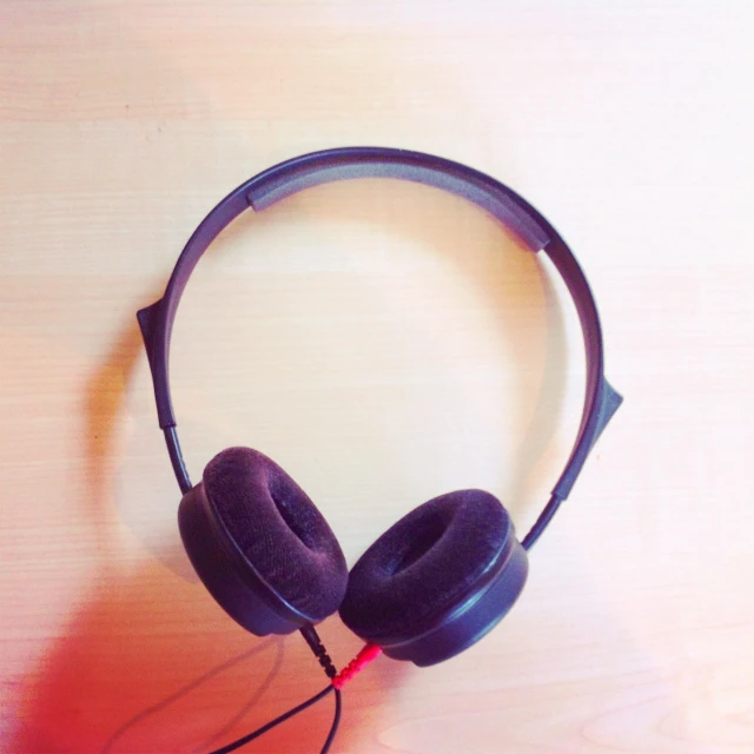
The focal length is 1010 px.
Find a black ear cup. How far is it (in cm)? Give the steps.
Location: (260, 544)
Edges: (209, 464), (315, 622)
Size in the image = √((315 - 209)² + (622 - 464)²) = 190 px
Real size ≈ 6.4 cm
Depth = focal length × real size / size in the image = 1010 × 6.4 / 190 = 34.0 cm
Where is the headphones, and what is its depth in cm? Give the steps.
Location: (289, 529)
Edges: (352, 628), (388, 151)
Size in the image = √((388 - 352)² + (628 - 151)²) = 478 px
Real size ≈ 16.7 cm
Depth = focal length × real size / size in the image = 1010 × 16.7 / 478 = 35.3 cm
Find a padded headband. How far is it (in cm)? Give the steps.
Location: (412, 172)
Edges: (190, 243), (596, 310)
Size in the image = √((596 - 190)² + (310 - 243)²) = 411 px
Real size ≈ 16.3 cm
Depth = focal length × real size / size in the image = 1010 × 16.3 / 411 = 40.1 cm
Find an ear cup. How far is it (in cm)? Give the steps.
Location: (437, 577)
Edges: (362, 636), (510, 521)
Size in the image = √((510 - 362)² + (636 - 521)²) = 187 px
Real size ≈ 6.6 cm
Depth = focal length × real size / size in the image = 1010 × 6.6 / 187 = 35.6 cm
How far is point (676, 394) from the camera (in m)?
0.43
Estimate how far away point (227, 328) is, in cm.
41.8
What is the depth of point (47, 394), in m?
0.41
